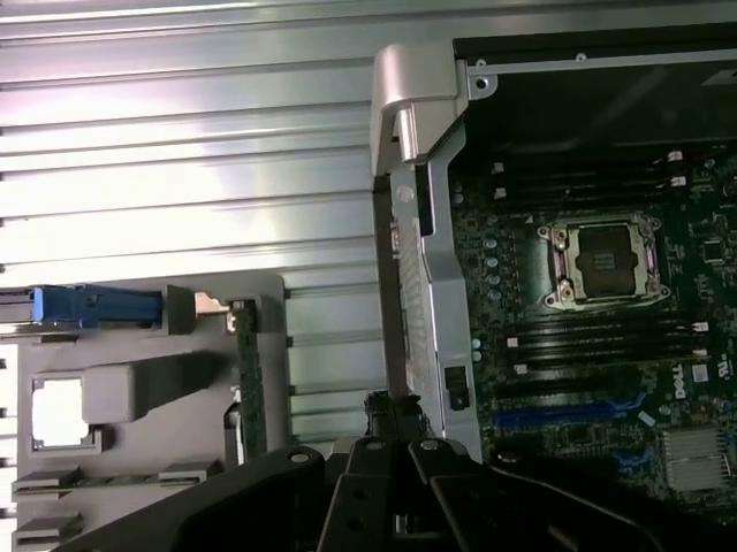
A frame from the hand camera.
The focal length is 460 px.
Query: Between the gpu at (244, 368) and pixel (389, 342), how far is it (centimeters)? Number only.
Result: 11.6
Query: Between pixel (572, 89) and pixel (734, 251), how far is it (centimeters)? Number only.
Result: 23.3
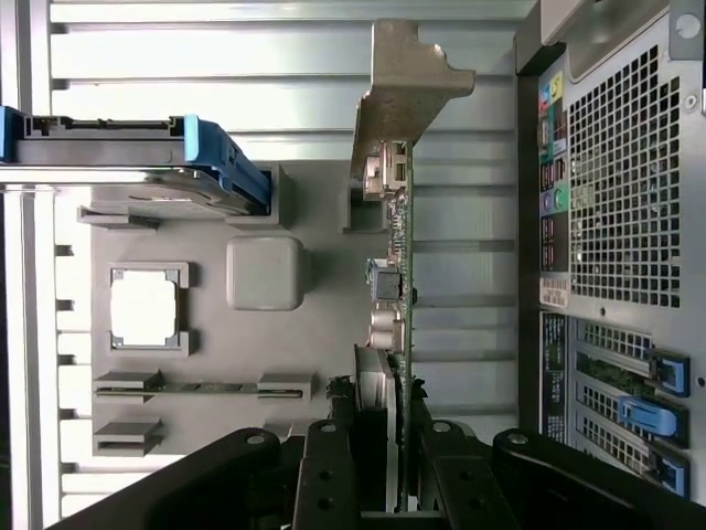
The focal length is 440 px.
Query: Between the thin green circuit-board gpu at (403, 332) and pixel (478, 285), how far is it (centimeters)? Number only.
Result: 18.9
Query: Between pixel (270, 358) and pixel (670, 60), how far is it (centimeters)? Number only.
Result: 27.4
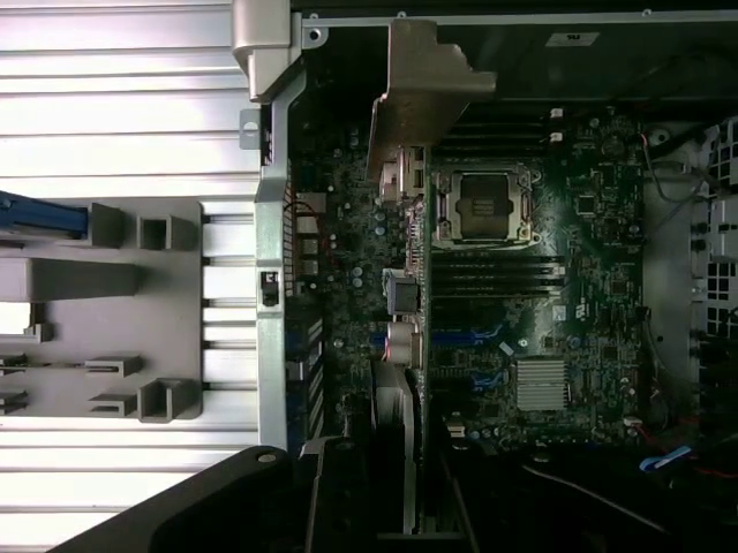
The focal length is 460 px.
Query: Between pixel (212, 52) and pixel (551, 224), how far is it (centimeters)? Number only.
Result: 35.3
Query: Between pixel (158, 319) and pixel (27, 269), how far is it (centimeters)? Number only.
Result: 15.0
